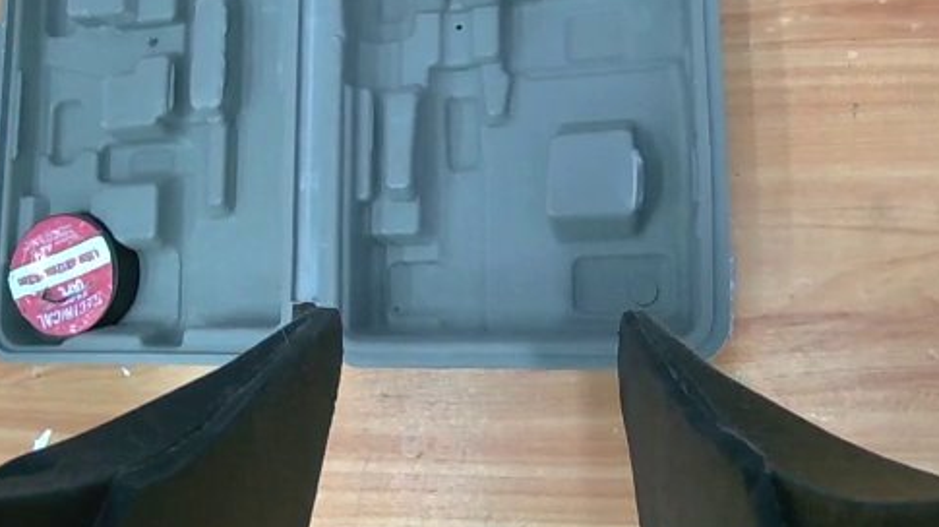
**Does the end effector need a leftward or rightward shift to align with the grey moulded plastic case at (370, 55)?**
Left

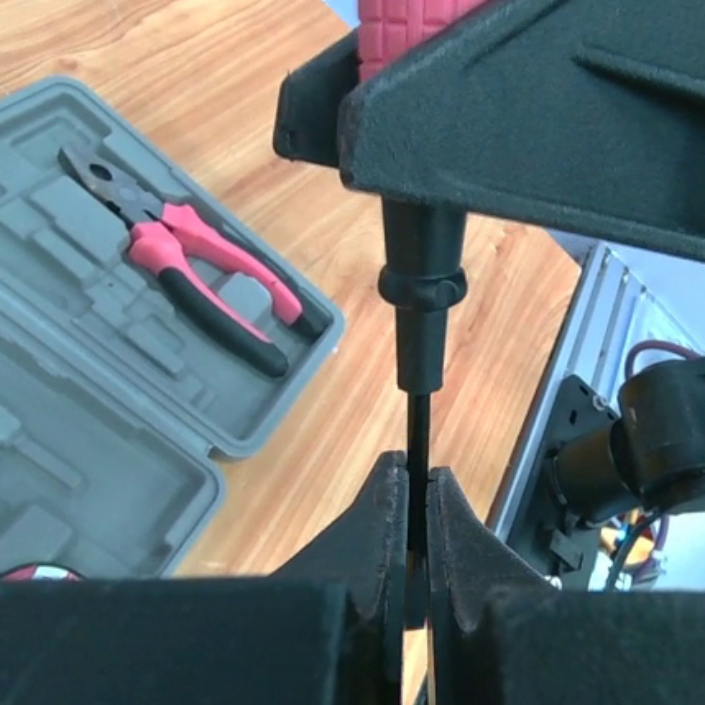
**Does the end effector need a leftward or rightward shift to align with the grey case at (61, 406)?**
Left

